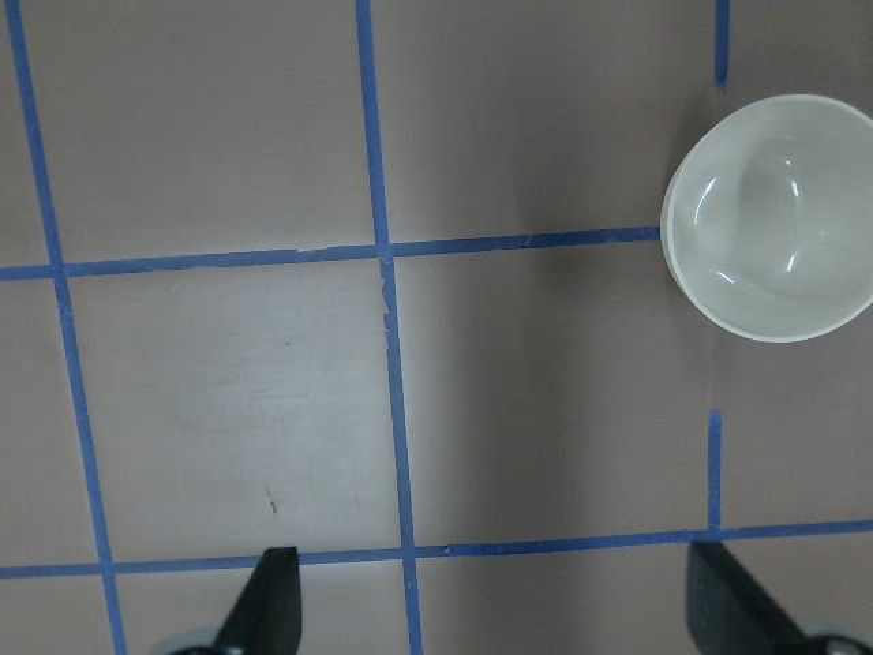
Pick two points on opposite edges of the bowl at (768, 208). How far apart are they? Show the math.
Actual span ≈ 15.0 cm
Edge pixels: (767, 98), (767, 340)
Span in pixels = 340 - 98 = 242 px
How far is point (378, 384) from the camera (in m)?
0.48
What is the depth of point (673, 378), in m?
0.48
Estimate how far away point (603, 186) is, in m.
0.45
